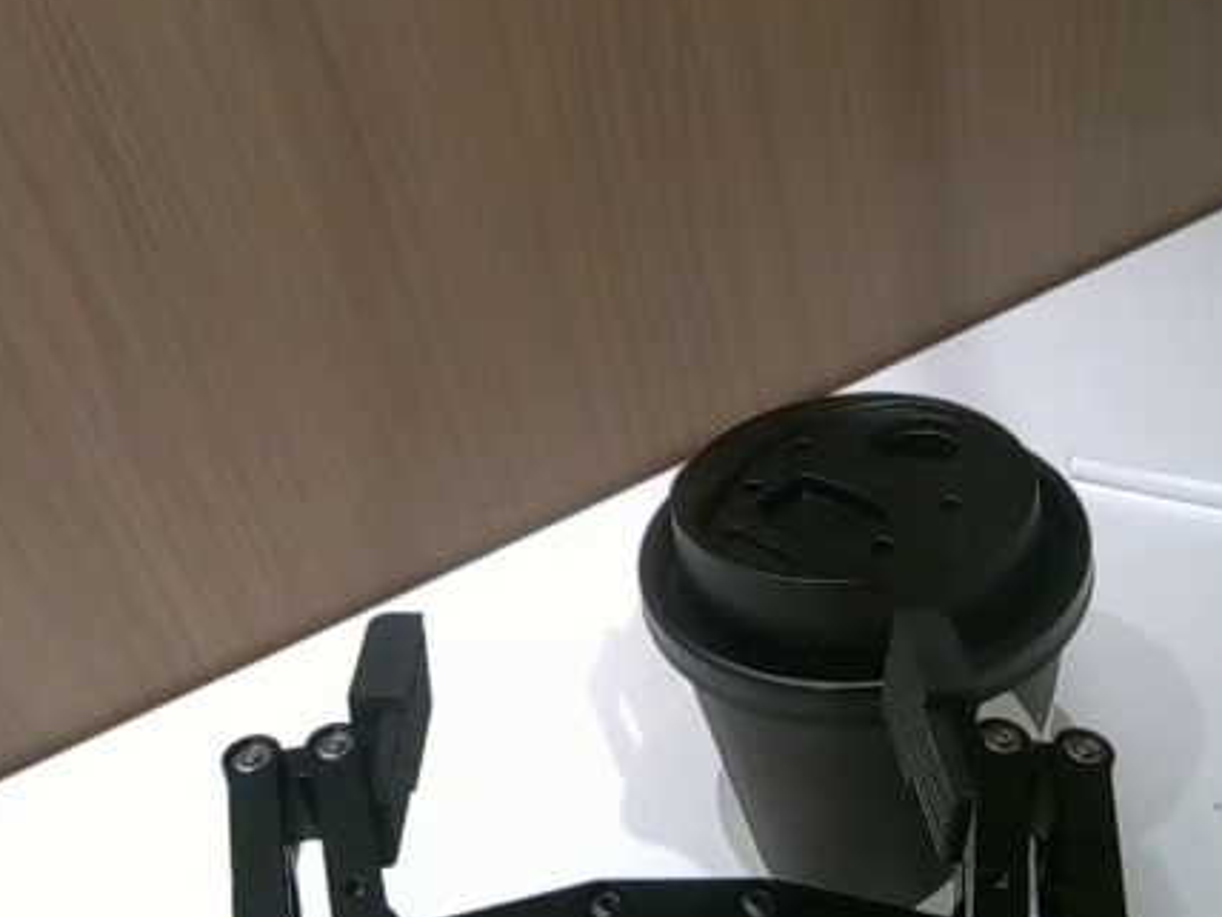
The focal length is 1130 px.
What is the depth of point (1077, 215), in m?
0.50
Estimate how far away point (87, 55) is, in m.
0.30
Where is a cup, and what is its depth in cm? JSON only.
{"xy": [863, 655], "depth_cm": 19.5}
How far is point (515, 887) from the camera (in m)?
0.29
